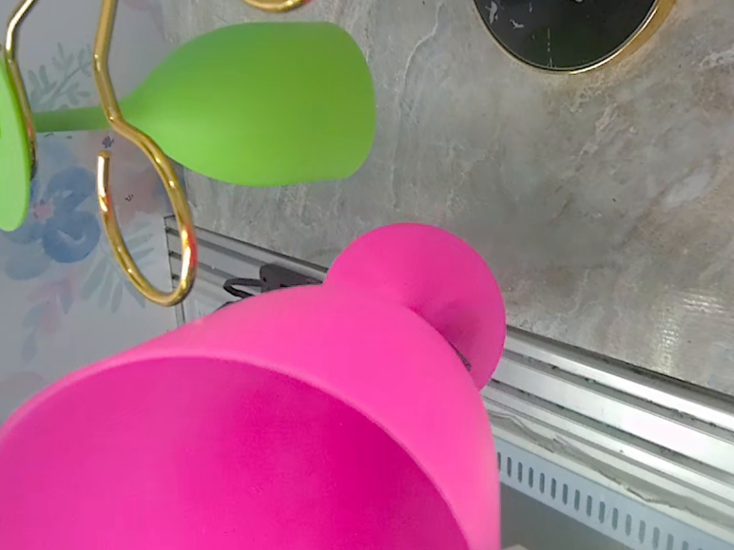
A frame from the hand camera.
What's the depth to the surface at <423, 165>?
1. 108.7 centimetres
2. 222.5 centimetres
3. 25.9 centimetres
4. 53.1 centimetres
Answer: 4
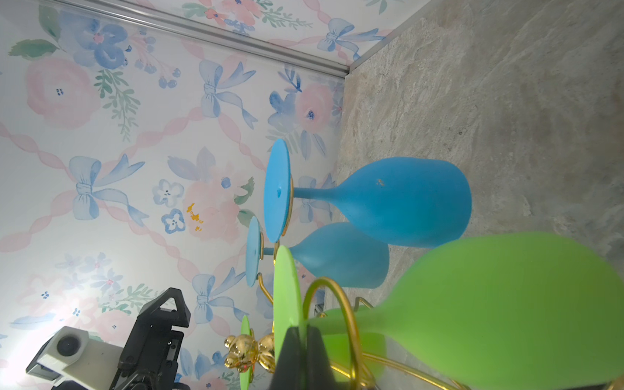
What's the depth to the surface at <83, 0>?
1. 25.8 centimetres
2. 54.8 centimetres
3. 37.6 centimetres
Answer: 2
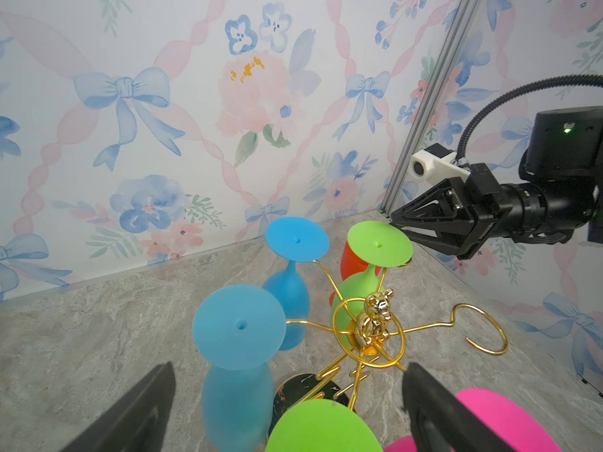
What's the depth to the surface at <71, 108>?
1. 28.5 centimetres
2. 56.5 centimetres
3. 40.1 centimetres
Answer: 3
